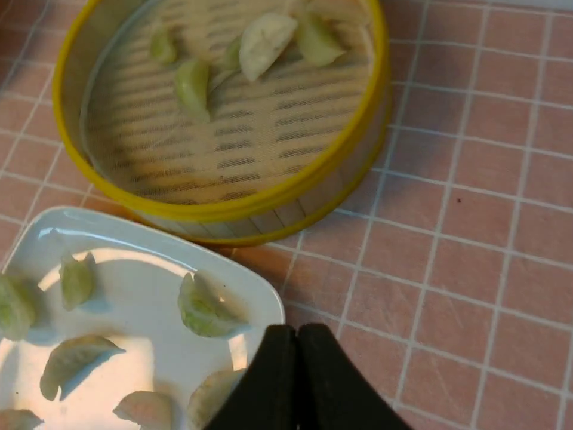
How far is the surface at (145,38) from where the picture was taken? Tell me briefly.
I'd say 43.8 cm.
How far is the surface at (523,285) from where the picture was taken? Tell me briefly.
I'd say 35.8 cm.
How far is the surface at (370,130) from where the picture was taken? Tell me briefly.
I'd say 35.6 cm.
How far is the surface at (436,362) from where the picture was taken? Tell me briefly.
I'd say 35.0 cm.
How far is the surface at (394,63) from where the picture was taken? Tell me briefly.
I'd say 42.5 cm.
